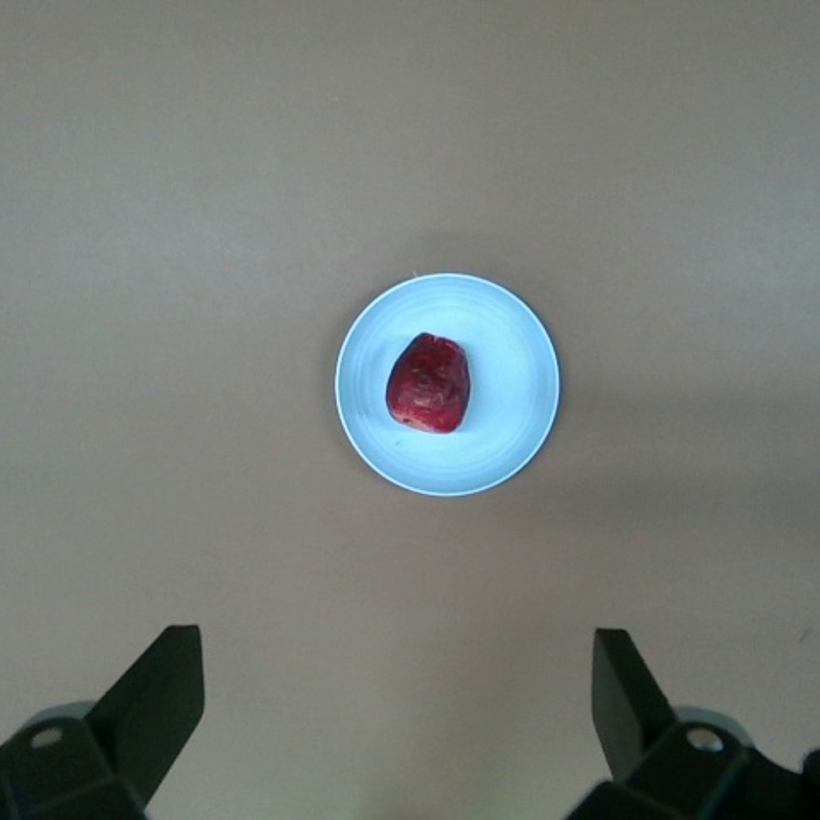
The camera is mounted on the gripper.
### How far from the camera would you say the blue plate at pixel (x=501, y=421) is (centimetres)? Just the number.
60.6

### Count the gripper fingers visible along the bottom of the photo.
There are two gripper fingers in view.

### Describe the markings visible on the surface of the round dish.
It has faint concentric rings.

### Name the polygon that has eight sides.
An octagon

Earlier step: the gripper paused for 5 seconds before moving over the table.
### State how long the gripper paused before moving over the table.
5 seconds

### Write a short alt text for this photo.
Red fruit-like object on a light blue plate

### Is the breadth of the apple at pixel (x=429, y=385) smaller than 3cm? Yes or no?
No.

